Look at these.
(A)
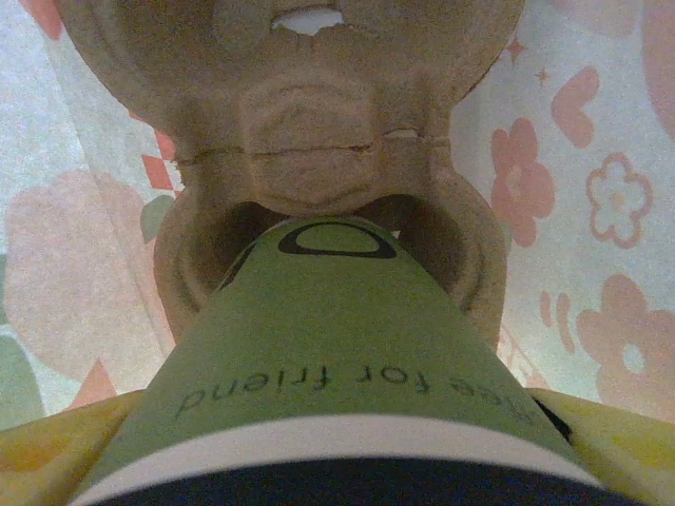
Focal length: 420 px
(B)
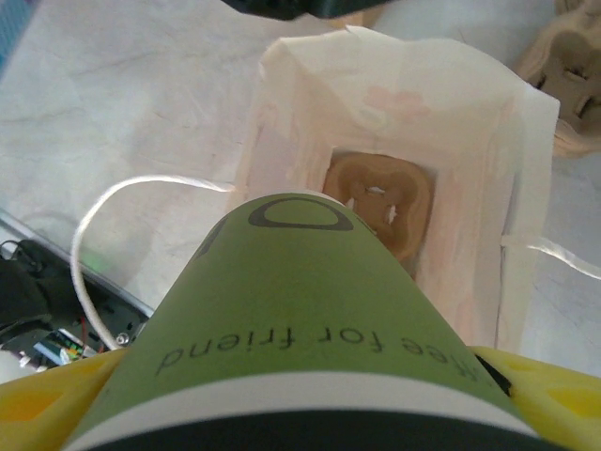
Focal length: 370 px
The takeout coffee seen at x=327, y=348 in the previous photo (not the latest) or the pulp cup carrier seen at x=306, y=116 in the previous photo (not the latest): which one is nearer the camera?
the takeout coffee
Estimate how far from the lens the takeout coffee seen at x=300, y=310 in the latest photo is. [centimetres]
6.6 cm
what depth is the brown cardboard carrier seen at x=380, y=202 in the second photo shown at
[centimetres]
40.7 cm
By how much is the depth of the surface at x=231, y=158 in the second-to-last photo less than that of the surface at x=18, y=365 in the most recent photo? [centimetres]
37.5 cm
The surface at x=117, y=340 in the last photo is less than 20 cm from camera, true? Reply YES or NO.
NO
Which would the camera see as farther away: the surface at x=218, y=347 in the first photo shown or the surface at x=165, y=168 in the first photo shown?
the surface at x=165, y=168 in the first photo shown
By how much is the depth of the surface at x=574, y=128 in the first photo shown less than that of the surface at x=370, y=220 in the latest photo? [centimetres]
26.9 cm
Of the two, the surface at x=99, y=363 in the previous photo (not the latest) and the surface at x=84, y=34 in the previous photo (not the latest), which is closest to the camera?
the surface at x=84, y=34 in the previous photo (not the latest)
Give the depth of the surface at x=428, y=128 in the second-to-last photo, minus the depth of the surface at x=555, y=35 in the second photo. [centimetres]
-21.1 cm
